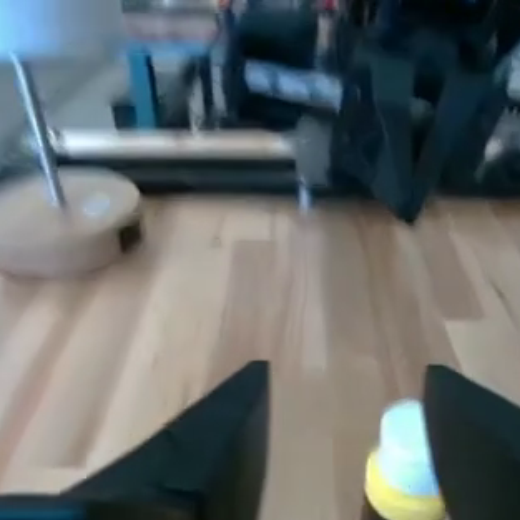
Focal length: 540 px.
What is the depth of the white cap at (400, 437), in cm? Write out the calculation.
True size ≈ 3.2 cm
Edge pixels: (394, 404), (411, 494)
Size in pixels = √((411 - 394)² + (494 - 404)²) = 92 px
Distance = focal length · true size / size in pixels = 540 · 3.2 / 92 = 18.8 cm
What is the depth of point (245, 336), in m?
0.381
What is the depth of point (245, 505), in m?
0.081
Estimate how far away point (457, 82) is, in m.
0.237
